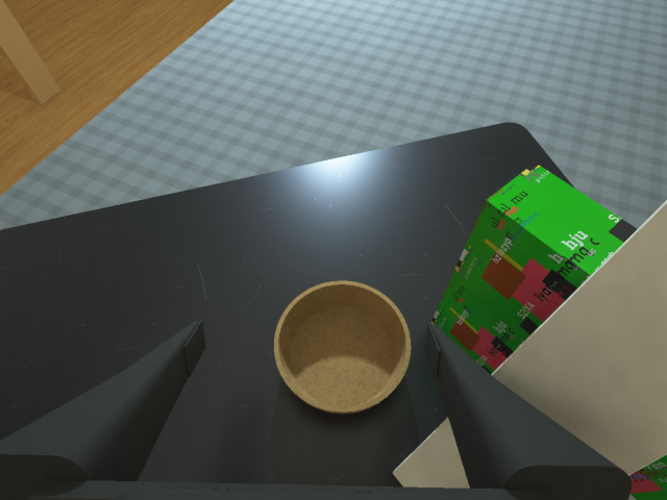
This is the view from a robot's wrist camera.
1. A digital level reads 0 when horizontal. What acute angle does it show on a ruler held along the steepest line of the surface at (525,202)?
0°
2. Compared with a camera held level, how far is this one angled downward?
56°
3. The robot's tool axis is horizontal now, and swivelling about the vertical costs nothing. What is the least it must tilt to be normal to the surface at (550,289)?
0°
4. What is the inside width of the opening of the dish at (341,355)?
70 millimeters
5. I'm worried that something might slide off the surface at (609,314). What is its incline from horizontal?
62°
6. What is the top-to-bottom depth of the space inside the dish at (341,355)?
20 millimeters
